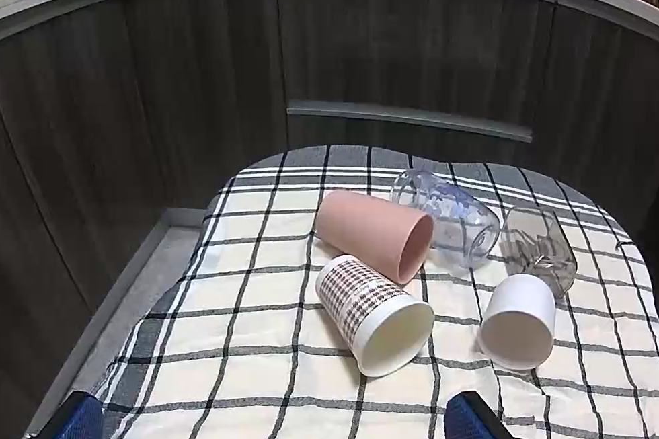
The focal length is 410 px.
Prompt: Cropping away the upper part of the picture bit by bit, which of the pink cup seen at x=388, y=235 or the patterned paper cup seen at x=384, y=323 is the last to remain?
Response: The patterned paper cup.

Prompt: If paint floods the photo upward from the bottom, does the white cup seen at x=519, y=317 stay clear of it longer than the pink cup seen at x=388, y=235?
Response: No.

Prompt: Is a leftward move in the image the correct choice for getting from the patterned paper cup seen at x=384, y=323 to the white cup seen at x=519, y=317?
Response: No.

